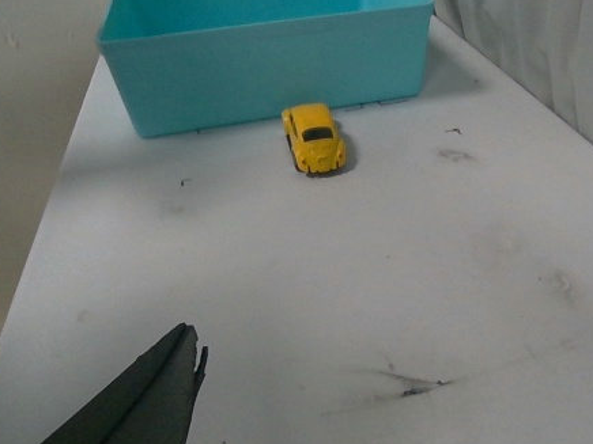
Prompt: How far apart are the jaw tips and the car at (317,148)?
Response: ~38.5 cm

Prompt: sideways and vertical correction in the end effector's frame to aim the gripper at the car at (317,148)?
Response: left: 3.8 cm, down: 12.5 cm

